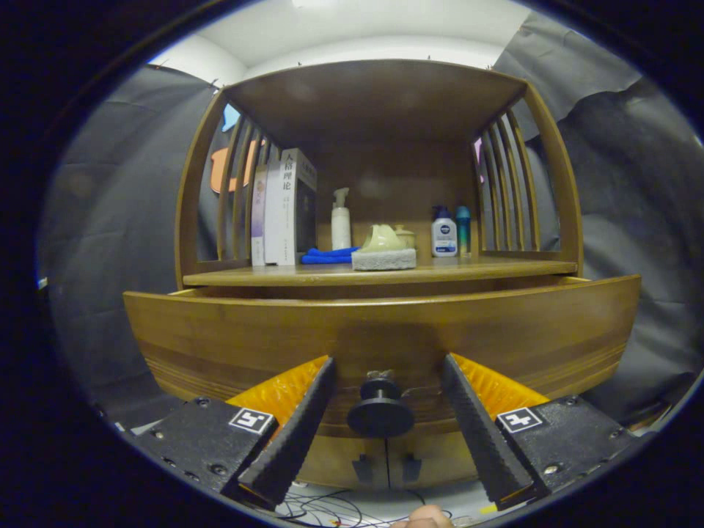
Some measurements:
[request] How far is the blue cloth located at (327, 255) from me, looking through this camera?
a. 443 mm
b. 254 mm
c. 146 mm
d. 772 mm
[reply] a
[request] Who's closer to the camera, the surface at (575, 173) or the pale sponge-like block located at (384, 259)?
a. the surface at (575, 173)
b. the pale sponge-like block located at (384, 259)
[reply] b
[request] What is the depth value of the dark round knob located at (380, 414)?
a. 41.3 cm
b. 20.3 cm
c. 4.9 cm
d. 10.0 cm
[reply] d
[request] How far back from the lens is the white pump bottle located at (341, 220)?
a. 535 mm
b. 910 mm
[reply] a
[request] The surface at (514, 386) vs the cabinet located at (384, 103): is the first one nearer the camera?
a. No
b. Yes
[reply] b
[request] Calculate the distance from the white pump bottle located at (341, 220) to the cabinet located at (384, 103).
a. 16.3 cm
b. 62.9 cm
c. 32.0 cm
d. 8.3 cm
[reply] c
